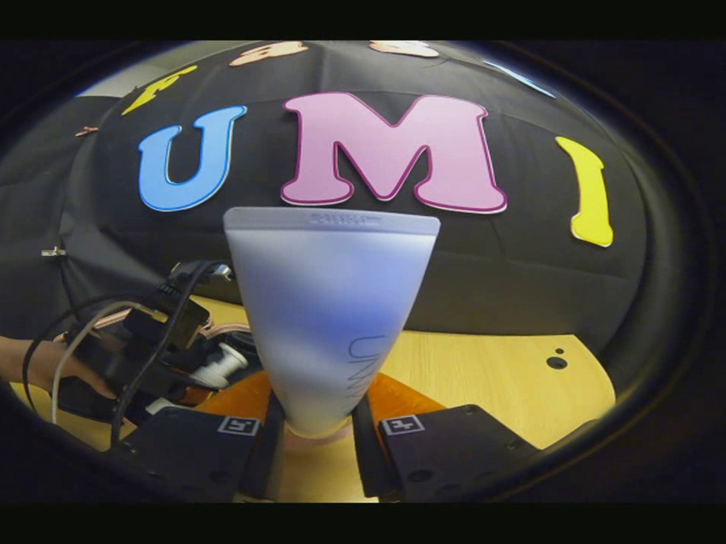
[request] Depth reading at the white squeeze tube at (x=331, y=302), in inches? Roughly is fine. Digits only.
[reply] 2
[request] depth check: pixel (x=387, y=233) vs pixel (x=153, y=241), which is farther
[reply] pixel (x=153, y=241)
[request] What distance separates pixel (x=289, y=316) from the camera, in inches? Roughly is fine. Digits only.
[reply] 2
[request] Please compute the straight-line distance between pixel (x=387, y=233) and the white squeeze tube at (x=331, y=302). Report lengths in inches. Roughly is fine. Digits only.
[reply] 1
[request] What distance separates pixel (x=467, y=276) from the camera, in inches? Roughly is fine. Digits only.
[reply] 16
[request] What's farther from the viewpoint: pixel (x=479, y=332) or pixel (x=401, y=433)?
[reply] pixel (x=479, y=332)
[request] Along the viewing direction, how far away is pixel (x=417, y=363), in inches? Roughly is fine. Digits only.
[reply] 14
